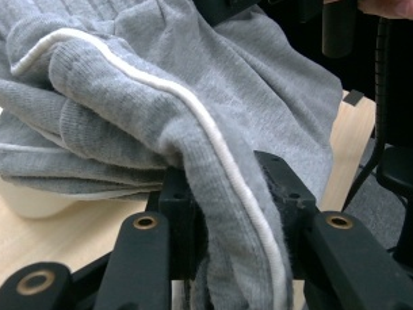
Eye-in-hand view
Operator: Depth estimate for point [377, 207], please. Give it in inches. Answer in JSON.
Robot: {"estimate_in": 48.9}
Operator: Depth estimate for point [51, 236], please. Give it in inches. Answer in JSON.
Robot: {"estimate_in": 10.1}
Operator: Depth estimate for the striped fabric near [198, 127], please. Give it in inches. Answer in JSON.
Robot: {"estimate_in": 3.0}
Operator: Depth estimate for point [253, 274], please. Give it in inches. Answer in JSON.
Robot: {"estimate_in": 2.7}
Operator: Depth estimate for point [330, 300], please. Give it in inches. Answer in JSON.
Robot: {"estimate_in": 2.6}
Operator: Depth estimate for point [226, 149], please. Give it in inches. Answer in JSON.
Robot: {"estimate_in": 2.9}
